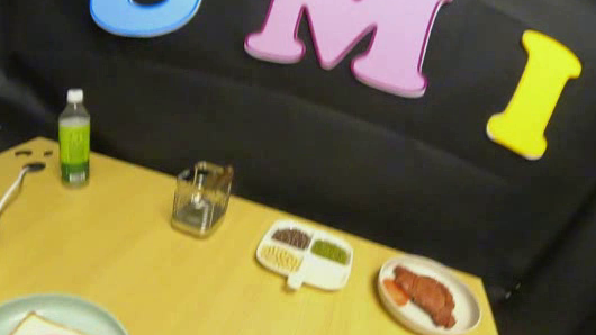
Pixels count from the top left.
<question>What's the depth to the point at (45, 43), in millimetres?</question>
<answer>749 mm</answer>
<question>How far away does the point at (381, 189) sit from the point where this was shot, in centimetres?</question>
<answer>77.0 cm</answer>
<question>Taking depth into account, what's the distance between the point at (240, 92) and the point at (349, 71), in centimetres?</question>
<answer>22.4 cm</answer>
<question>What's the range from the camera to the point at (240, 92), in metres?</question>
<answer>0.743 m</answer>
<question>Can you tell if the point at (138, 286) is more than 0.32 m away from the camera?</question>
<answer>Yes</answer>
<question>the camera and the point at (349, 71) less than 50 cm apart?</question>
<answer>No</answer>
